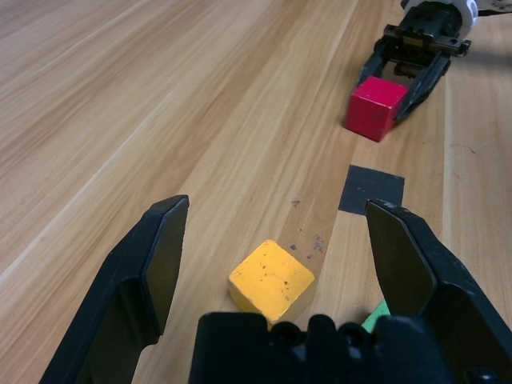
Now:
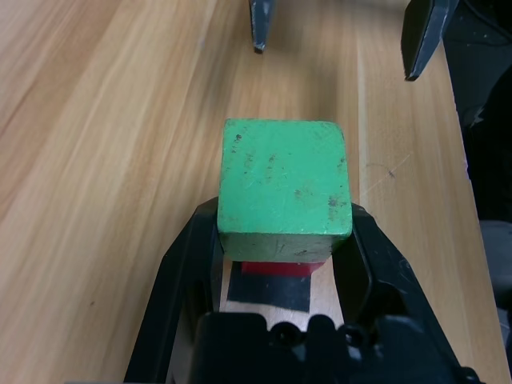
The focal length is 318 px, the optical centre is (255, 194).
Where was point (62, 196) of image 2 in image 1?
[235, 146]
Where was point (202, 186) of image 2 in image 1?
[323, 147]
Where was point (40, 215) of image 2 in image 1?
[223, 154]
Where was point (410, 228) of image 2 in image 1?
[488, 186]
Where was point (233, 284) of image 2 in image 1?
[342, 201]
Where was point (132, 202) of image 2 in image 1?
[277, 152]
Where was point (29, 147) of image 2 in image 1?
[218, 122]
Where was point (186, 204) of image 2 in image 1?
[312, 156]
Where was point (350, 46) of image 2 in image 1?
hidden
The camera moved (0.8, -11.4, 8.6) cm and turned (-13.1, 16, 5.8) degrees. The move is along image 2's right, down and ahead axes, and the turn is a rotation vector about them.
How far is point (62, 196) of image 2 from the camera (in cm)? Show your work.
Match in image 1: (235, 146)
Lens distortion: small
Corrected for the turn = (235, 146) rotated by (13.1, -16, -5.8) degrees = (127, 69)
Parallax in y = 69 − 196 = -127 px
Pixels from centre = 69 − 194 = -125 px
Depth = (focal length × move down − pixels from centre × move ahead) ÷ parallax = (318 × (-11.4) − (-125) × 8.6) ÷ (-127) = (-3625.2 − (-1075)) ÷ (-127) = -2550.2 ÷ (-127) = 20.1 cm
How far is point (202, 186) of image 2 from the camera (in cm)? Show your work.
Match in image 1: (323, 147)
Lens distortion: small
Corrected for the turn = (323, 147) rotated by (13.1, -16, -5.8) degrees = (225, 67)
Parallax in y = 67 − 186 = -119 px
Pixels from centre = 67 − 194 = -127 px
Depth = (focal length × move down − pixels from centre × move ahead) ÷ parallax = (318 × (-11.4) − (-127) × 8.6) ÷ (-119) = (-3625.2 − (-1092.2)) ÷ (-119) = -2533 ÷ (-119) = 21.3 cm
